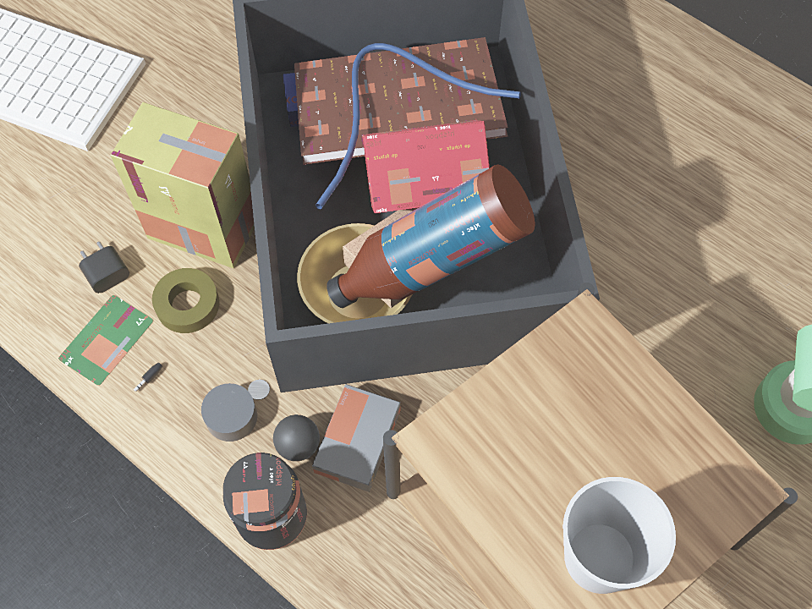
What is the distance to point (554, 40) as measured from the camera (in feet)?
4.026

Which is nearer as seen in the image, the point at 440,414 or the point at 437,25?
the point at 440,414

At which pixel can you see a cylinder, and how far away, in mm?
(229, 412), 1001 mm

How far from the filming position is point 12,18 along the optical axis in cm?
122.2

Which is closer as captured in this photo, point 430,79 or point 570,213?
point 570,213

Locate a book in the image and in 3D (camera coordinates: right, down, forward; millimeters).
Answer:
(393, 96), at (-13, -216, 1095)

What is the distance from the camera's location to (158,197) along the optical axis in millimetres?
1013

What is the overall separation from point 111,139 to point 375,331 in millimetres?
428

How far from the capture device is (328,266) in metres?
1.082

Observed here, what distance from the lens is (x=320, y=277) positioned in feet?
3.529

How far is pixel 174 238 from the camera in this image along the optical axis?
1.085 meters

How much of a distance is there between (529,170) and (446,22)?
193mm

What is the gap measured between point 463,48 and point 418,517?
49.8 cm

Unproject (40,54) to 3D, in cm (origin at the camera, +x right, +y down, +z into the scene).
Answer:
(-41.5, -28.3, 119.8)

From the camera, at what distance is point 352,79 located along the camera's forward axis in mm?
1101

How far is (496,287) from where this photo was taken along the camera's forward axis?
3.553 feet

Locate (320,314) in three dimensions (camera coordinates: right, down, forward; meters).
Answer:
(-0.084, 0.010, 1.038)

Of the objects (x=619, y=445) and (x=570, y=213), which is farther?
(x=570, y=213)
